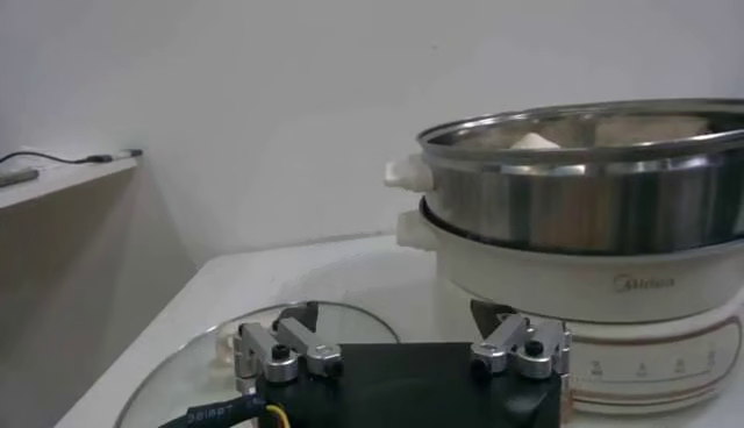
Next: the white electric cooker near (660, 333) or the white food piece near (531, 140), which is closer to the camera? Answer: the white electric cooker
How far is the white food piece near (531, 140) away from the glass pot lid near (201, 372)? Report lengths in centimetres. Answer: approximately 45.4 centimetres
